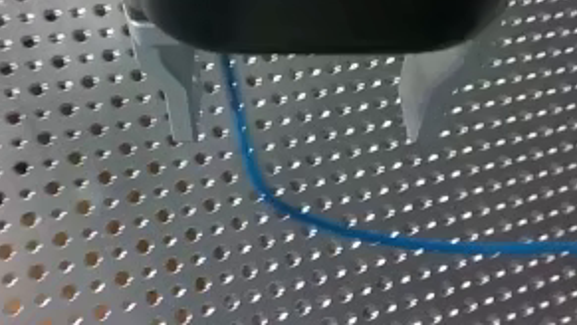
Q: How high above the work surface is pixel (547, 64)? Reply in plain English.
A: It's 0.0 inches up.
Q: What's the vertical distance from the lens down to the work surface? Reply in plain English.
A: The camera is at 13.9 inches.
